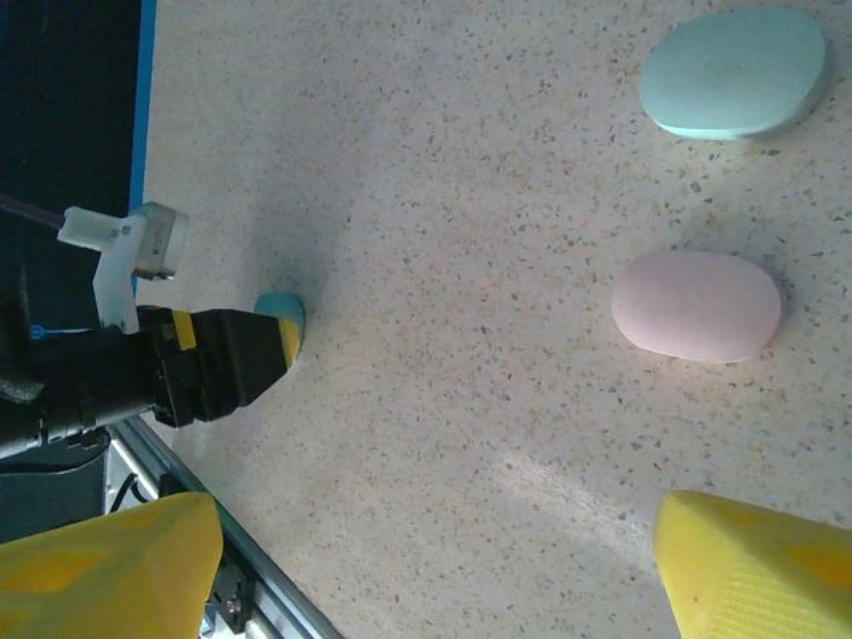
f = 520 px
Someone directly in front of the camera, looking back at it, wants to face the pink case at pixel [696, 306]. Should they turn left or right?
Left

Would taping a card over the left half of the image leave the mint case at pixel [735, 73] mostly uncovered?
Yes

